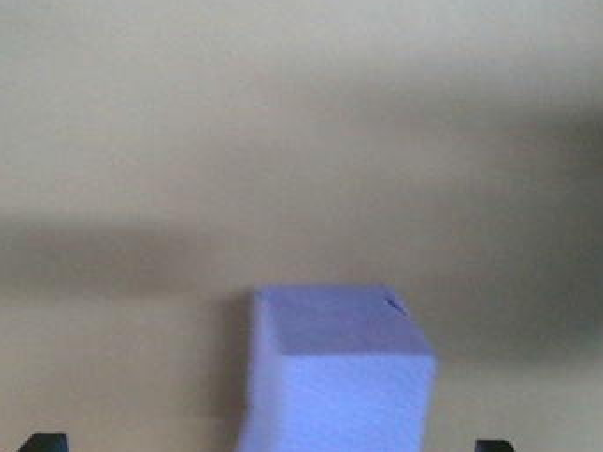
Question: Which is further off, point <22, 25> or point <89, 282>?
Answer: Point <89, 282>.

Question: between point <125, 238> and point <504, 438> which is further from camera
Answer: Point <504, 438>.

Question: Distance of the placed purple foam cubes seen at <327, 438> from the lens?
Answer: Around 25.8 cm.

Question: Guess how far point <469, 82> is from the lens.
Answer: Around 28.5 cm.

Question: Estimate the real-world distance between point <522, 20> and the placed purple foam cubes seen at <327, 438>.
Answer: Around 18.4 cm.

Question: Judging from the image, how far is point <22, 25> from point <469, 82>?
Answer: Around 17.5 cm.

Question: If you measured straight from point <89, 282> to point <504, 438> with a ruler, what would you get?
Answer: Around 22.4 cm.

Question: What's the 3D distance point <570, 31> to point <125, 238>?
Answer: Around 20.5 cm.

